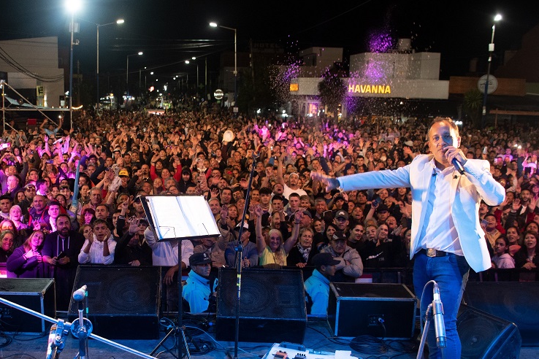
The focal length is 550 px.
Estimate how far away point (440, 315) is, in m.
2.439
